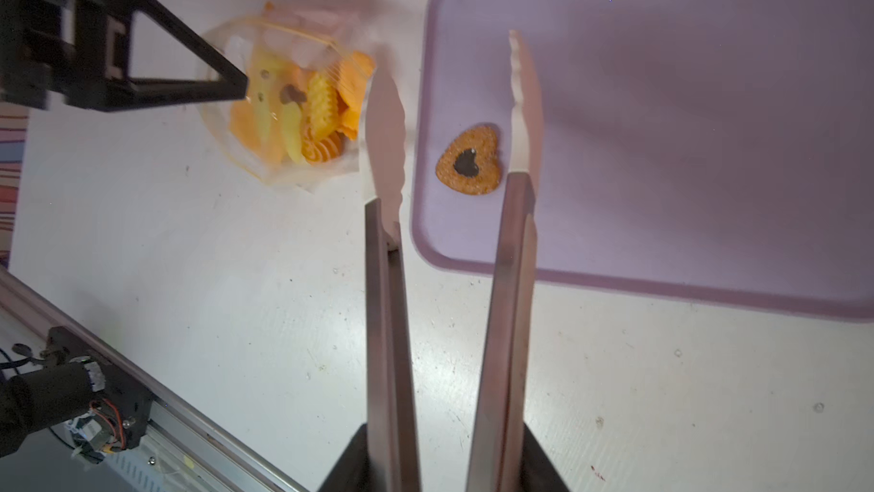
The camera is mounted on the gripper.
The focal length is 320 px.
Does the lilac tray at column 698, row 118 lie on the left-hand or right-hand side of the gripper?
Pretty sure it's right.

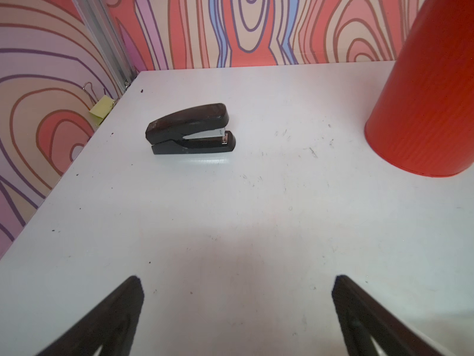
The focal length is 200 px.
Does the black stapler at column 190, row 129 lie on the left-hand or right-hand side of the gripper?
Pretty sure it's left.

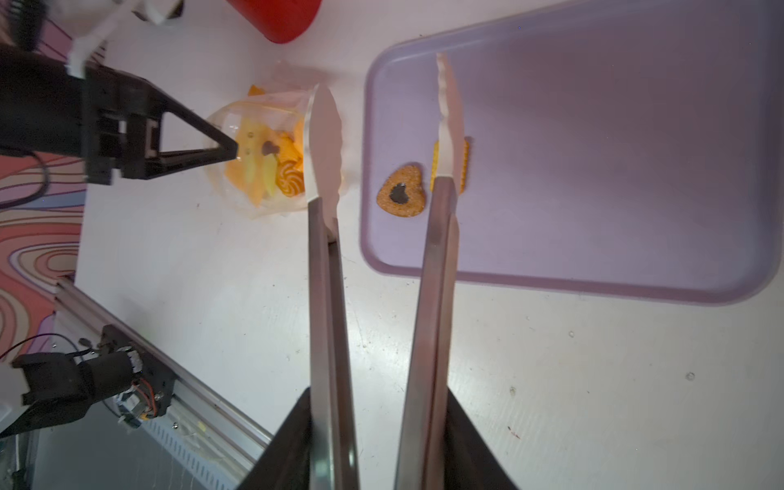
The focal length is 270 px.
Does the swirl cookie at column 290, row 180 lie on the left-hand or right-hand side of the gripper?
Pretty sure it's left.

